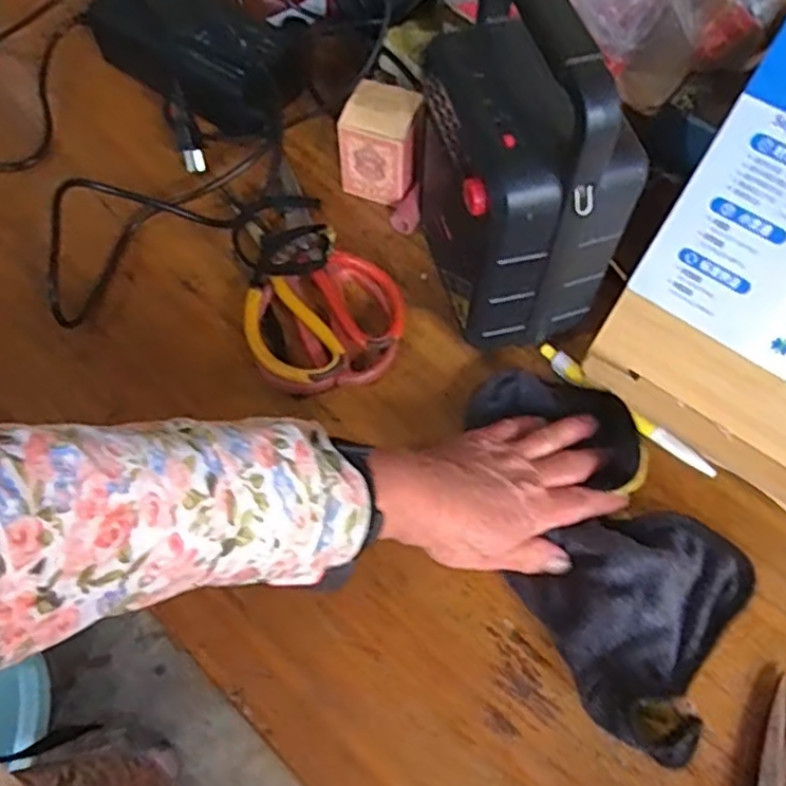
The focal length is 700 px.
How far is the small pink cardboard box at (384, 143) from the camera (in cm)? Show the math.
Edge pixels: (383, 83), (369, 201)
Real size ≈ 9.0 cm
Size in pixels = √((383 − 369)² + (201 − 83)²) = 119 px
Distance = focal length × real size / size in pixels = 700 × 9.0 / 119 = 52.9 cm
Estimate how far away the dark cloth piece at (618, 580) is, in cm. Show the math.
Edge pixels: (478, 388), (695, 750)
Real size ≈ 25.1 cm
Size in pixels = √((695 − 478)² + (750 − 388)²) = 422 px
Distance = focal length × real size / size in pixels = 700 × 25.1 / 422 = 41.6 cm
